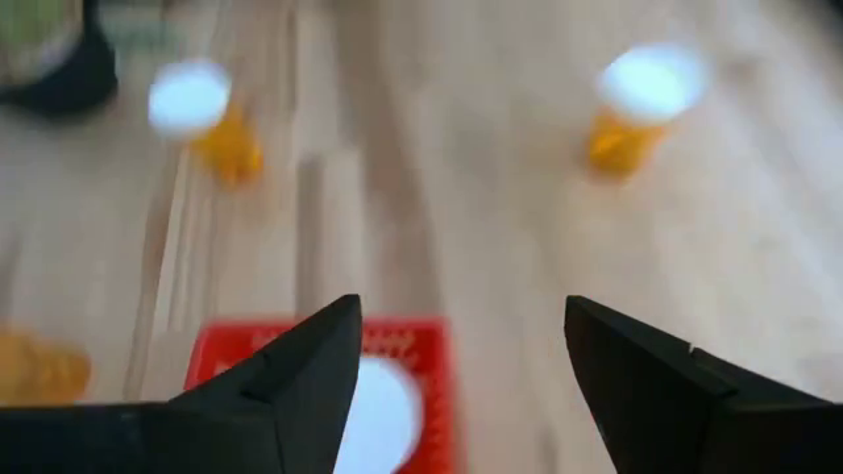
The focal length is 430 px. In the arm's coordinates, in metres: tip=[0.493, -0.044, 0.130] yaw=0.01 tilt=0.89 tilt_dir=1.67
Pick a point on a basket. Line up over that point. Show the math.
Basket: at (435, 345)
Spot straight below the gripper: (479, 400)
Gap right in the picture ≈ -0.016 m
Gap up in the picture ≈ 0.012 m
Picture right, in the arm's axes = (cos(yaw), sin(yaw)) = (cos(0.01), sin(0.01)) = (1.000, 0.010)
Picture up, in the arm's axes = (-sin(yaw), cos(yaw)) = (-0.010, 1.000)
Move = gap right · picture right + gap up · picture up = -0.016 · (1.000, 0.010) + 0.012 · (-0.010, 1.000) = (-0.016, 0.012) m
Target = tip + move = (0.493, -0.044) + (-0.016, 0.012) = (0.477, -0.032) m
Length of the move = √((-0.016)² + 0.012²) = 0.02000 m
Lined up already (within 0.02 m)? 0.02000 ≥ 0.02, so no
